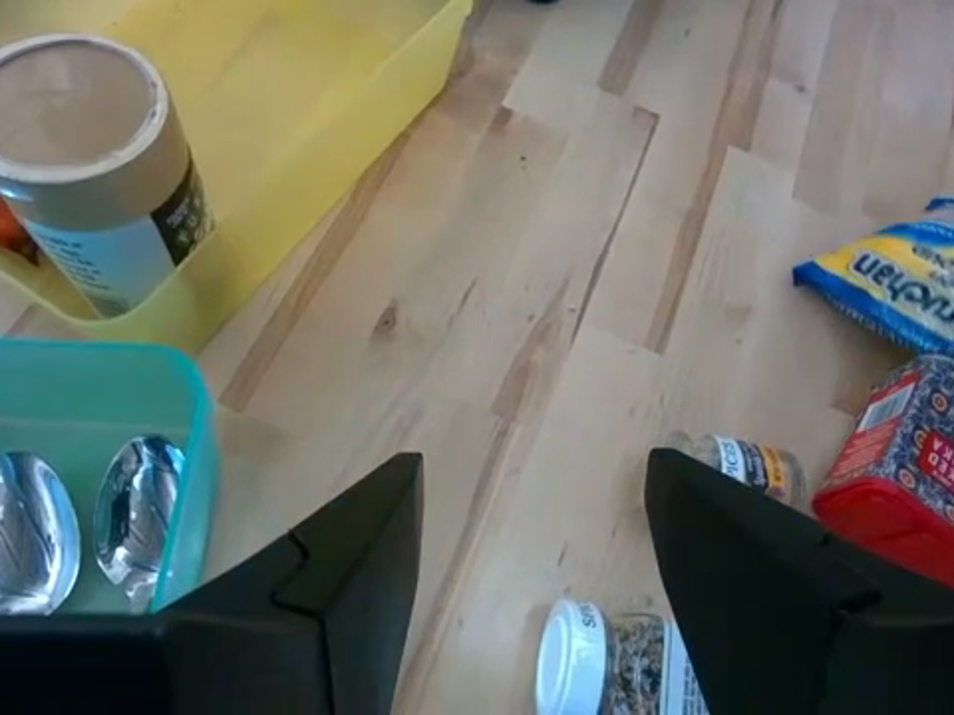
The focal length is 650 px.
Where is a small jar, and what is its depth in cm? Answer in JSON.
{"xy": [613, 666], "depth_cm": 21.5}
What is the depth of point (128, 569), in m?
0.223
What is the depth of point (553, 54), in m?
0.391
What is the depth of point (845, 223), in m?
0.371
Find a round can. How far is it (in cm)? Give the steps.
Position in the image: (64, 116)
Edge pixels: (17, 215), (167, 97)
Span in pixels = √((167 - 17)² + (215 - 97)²) = 191 px
Real span ≈ 5.7 cm
Distance from the camera = focal length · real span / span in pixels = 650 · 5.7 / 191 = 19.4 cm
